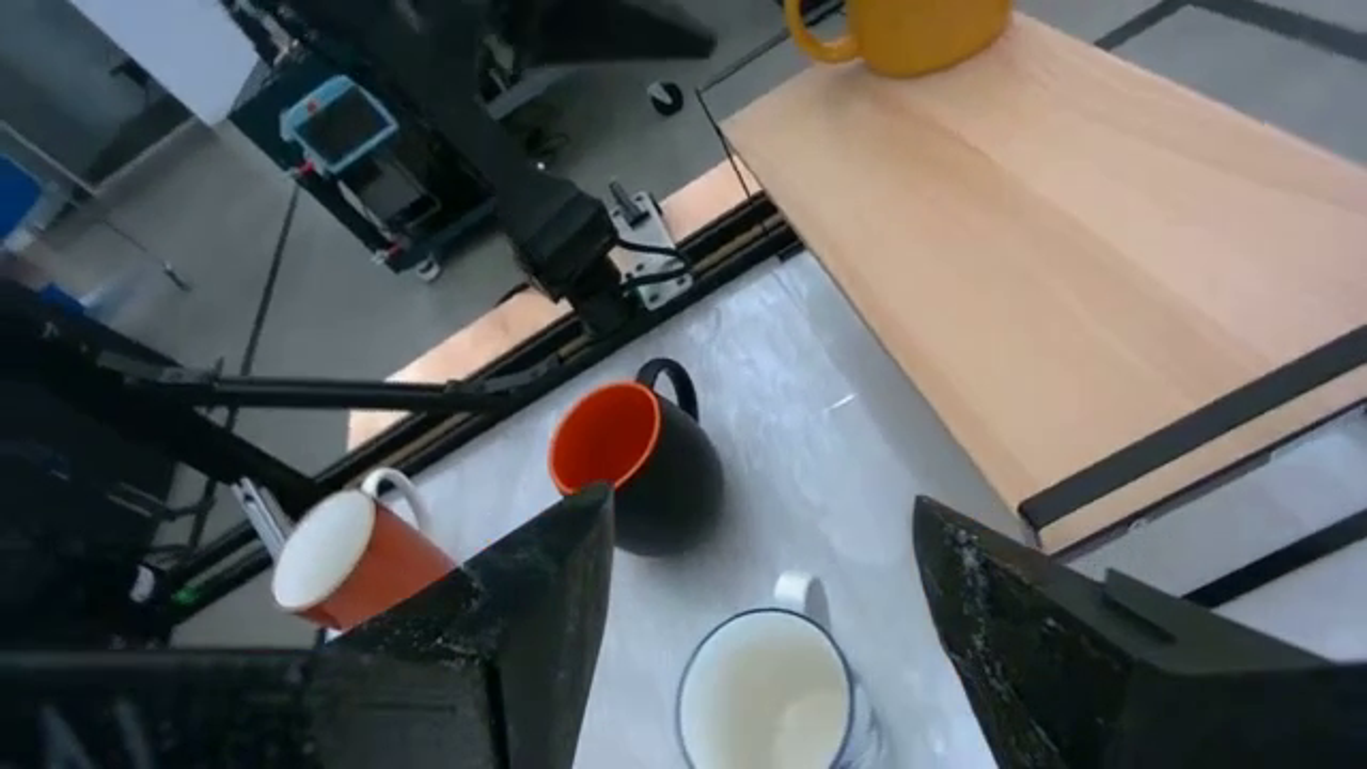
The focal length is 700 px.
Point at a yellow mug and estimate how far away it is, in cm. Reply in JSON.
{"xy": [913, 35], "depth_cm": 42.7}
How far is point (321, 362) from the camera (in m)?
2.821
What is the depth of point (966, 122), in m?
0.402
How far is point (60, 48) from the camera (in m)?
4.426
